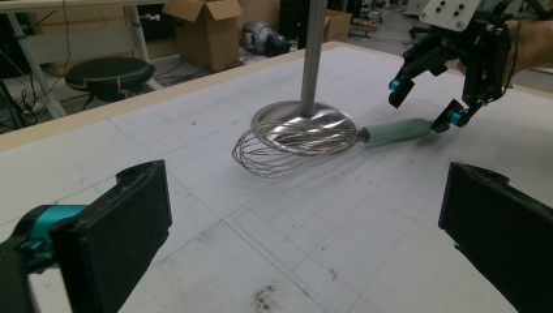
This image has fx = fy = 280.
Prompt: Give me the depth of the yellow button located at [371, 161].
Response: Not in the image.

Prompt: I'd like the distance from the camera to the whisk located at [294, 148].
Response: 345 millimetres.

